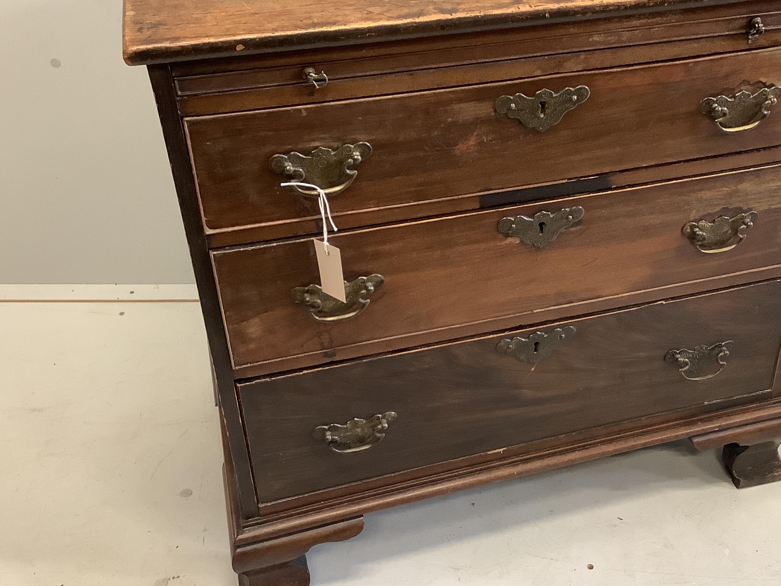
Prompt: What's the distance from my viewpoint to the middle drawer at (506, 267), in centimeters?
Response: 153.4cm

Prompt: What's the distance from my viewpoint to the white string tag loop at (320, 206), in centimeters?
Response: 141.1cm

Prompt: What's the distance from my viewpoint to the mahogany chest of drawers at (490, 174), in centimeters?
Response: 145.8cm

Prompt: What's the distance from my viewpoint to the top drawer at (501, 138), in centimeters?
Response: 143.9cm

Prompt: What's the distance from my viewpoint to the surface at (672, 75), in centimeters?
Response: 145.8cm

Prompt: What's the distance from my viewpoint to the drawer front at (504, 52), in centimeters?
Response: 139.0cm

